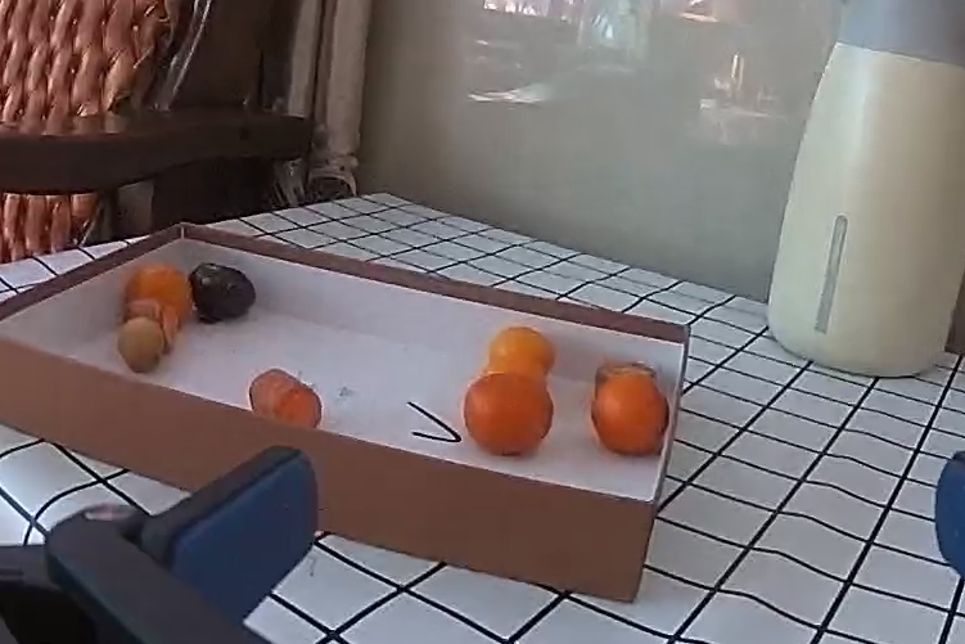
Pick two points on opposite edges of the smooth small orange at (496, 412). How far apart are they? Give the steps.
True size ≈ 4.3 cm
Opposite edges: (463, 412), (553, 412)
Apparent size = 553 - 463 = 90 px
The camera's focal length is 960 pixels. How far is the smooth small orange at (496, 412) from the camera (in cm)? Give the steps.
Distance from the camera = focal length · true size / apparent size = 960 · 4.3 / 90 = 45.9 cm
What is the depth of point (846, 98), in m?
0.624
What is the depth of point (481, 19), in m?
0.904
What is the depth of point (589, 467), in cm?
45.6
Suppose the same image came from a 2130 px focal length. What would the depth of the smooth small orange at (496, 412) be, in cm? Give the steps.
Distance from the camera = focal length · true size / apparent size = 2130 · 4.3 / 90 = 101.8 cm
